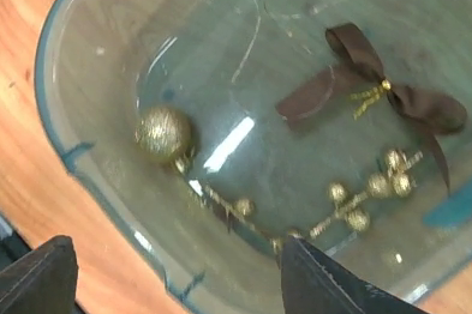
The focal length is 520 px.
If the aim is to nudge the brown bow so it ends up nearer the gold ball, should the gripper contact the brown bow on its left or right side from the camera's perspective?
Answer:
right
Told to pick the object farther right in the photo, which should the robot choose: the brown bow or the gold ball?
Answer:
the brown bow
